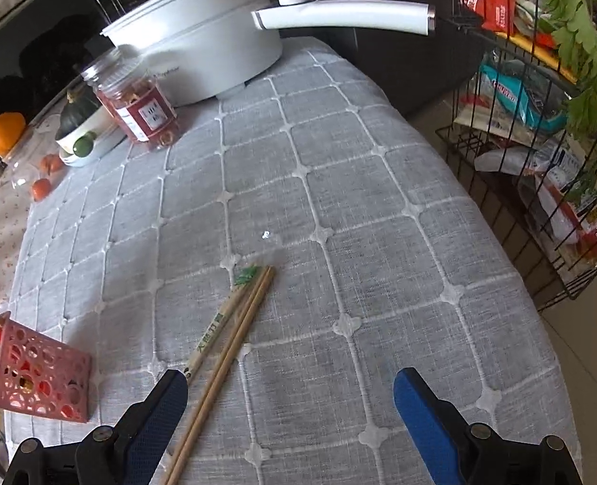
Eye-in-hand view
Tell me if pixel (149,250) is beyond 10cm from the camera. (Y/N)
Answer: Y
Relative to the camera, is pixel (319,323) farther off than pixel (535,270)? (Y/N)
Answer: N
how about pixel (233,344), is it farther than 35cm from the camera
(Y/N)
Answer: N
From the camera's point of view, is pixel (424,133) more than 32cm away? (Y/N)
Answer: Y
Let me know the depth of pixel (408,156).
Answer: About 23.3cm
